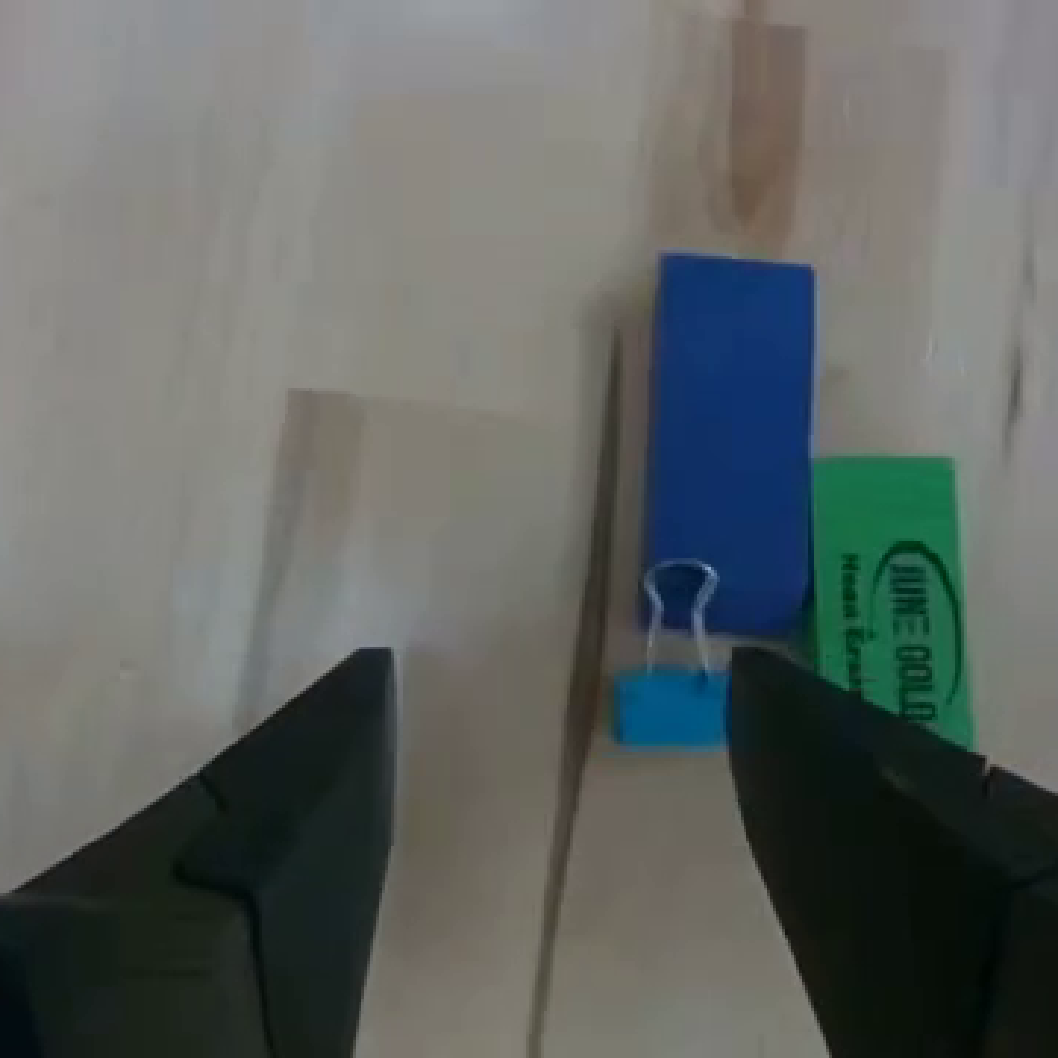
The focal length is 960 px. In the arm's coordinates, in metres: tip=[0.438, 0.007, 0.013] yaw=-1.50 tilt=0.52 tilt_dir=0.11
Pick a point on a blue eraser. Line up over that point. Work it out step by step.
Blue eraser: at (736, 318)
Where the gripper would land: (573, 683)
Gap right in the image ≈ 0.021 m
Gap up in the image ≈ 0.047 m
Image right, in the arm's axes = (cos(yaw), sin(yaw)) = (cos(-1.50), sin(-1.50)) = (0.071, -0.997)
Image up, in the arm's axes = (-sin(yaw), cos(yaw)) = (0.997, 0.071)
Move = gap right * image right + gap up * image up = 0.021 * (0.071, -0.997) + 0.047 * (0.997, 0.071) = (0.048, -0.018) m
New position = tip + move = (0.438, 0.007) + (0.048, -0.018) = (0.486, -0.011) m
Distance to move = sqrt(0.048^2 + (-0.018)^2) = 0.051 m
Lined up to begin with (within 0.02 m)? 0.051 >= 0.02, so no
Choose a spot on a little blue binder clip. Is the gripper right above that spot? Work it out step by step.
Little blue binder clip: at (668, 700)
Where the gripper would land: (573, 683)
Gap right in the image ≈ 0.012 m
Gap up in the image ≈ -0.003 m
Image right, in the arm's axes = (cos(yaw), sin(yaw)) = (cos(-1.50), sin(-1.50)) = (0.071, -0.997)
Image up, in the arm's axes = (-sin(yaw), cos(yaw)) = (0.997, 0.071)
Move = gap right * image right + gap up * image up = 0.012 * (0.071, -0.997) + (-0.003) * (0.997, 0.071) = (-0.002, -0.012) m
New position = tip + move = (0.438, 0.007) + (-0.002, -0.012) = (0.436, -0.005) m
Distance to move = sqrt((-0.002)^2 + (-0.012)^2) = 0.012 m
Lined up (within 0.02 m)? 0.012 < 0.02, so yes
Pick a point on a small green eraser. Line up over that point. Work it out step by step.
Small green eraser: at (886, 645)
Where the gripper would land: (573, 683)
Gap right in the image ≈ 0.039 m
Gap up in the image ≈ 0.004 m
Image right, in the arm's axes = (cos(yaw), sin(yaw)) = (cos(-1.50), sin(-1.50)) = (0.071, -0.997)
Image up, in the arm's axes = (-sin(yaw), cos(yaw)) = (0.997, 0.071)
Move = gap right * image right + gap up * image up = 0.039 * (0.071, -0.997) + 0.004 * (0.997, 0.071) = (0.007, -0.039) m
New position = tip + move = (0.438, 0.007) + (0.007, -0.039) = (0.445, -0.032) m
Distance to move = sqrt(0.007^2 + (-0.039)^2) = 0.040 m
Lined up to begin with (within 0.02 m)? 0.040 >= 0.02, so no
